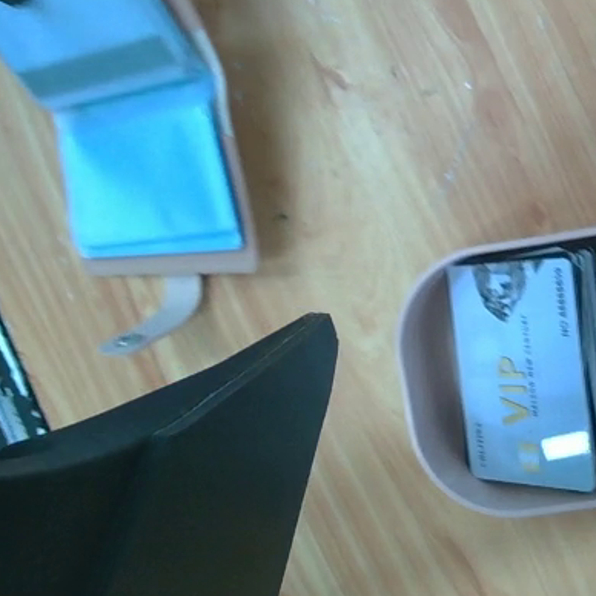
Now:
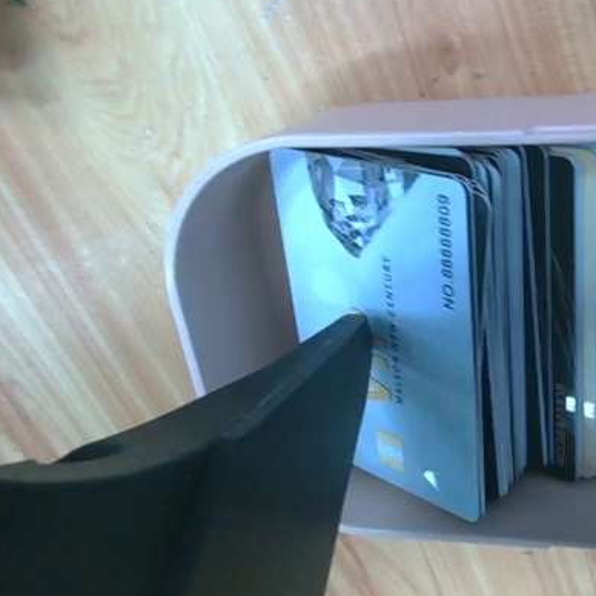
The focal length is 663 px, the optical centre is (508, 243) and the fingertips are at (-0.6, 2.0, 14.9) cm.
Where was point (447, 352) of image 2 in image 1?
[565, 368]
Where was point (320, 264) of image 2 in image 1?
[480, 334]
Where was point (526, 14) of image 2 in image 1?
[580, 188]
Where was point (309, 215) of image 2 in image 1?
[473, 303]
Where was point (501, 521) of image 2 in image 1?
out of view
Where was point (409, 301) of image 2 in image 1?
[539, 341]
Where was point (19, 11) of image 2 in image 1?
[282, 223]
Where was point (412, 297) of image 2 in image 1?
[541, 337]
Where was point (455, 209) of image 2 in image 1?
[565, 275]
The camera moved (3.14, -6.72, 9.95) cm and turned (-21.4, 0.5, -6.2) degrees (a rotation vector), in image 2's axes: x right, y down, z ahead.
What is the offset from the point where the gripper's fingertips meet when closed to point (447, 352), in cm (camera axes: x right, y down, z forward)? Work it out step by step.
In image 1: (565, 368)
Lens distortion: small
Without the rotation = (565, 368) rotated by (21.4, -0.5, 6.2) degrees = (559, 123)
Disparity in y = 123 − 352 = -229 px
Pixels from centre = 123 − 243 = -120 px
Depth = (focal length × move down − pixels from centre × move ahead) / disparity = (663 × (-6.72) − (-120) × 9.95) / (-229) = (-4455.36 − (-1194)) / (-229) = -3261.36 / (-229) = 14.2 cm
Right of the camera = (x − centre x) × depth / focal length = (447 − 508) × 14.2 / 663 = -1.3 cm
Down from the camera = (y − centre y) × depth / focal length = (352 − 243) × 14.2 / 663 = 2.3 cm
From the fingertips = (right, down, depth) − fingertips = (-1.3, 2.3, 14.2) − (-0.6, 2.0, 14.9) = (-0.7, 0.3, -0.7) cm
Would closing now pinch that exact spot? yes
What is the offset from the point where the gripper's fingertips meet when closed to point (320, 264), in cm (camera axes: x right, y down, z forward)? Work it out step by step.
In image 1: (480, 334)
Lens distortion: small
Without the rotation = (480, 334) rotated by (21.4, -0.5, 6.2) degrees = (477, 79)
Disparity in y = 79 − 264 = -185 px
Pixels from centre = 79 − 243 = -164 px
Depth = (focal length × move down − pixels from centre × move ahead) / disparity = (663 × (-6.72) − (-164) × 9.95) / (-185) = (-4455.36 − (-1631.8)) / (-185) = -2823.56 / (-185) = 15.3 cm
Right of the camera = (x − centre x) × depth / focal length = (320 − 508) × 15.3 / 663 = -4.3 cm
Down from the camera = (y − centre y) × depth / focal length = (264 − 243) × 15.3 / 663 = 0.5 cm
From the fingertips = (right, down, depth) − fingertips = (-4.3, 0.5, 15.3) − (-0.6, 2.0, 14.9) = (-3.7, -1.5, 0.4) cm
Would closing now pinch that exact spot? maybe
